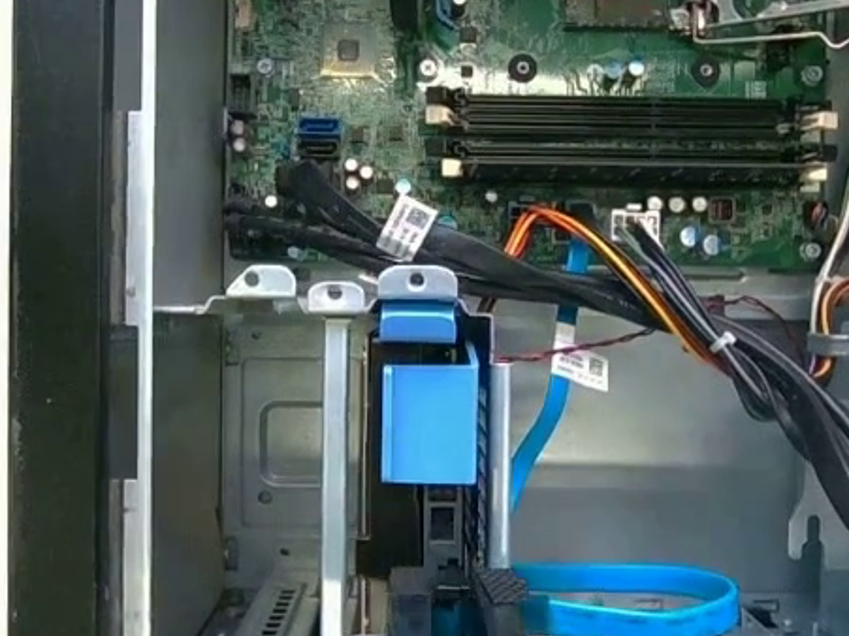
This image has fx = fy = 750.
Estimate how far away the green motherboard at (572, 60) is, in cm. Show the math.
Actual size ≈ 24.2 cm
Opposite edges: (231, 56), (824, 63)
Apparent size = √((824 − 231)² + (63 − 56)²) = 593 px
Distance from the camera = focal length × actual size ÷ apparent size = 750 × 24.2 ÷ 593 = 30.6 cm
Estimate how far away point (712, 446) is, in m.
0.32
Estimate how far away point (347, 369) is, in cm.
16.9
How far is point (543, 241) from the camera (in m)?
0.28
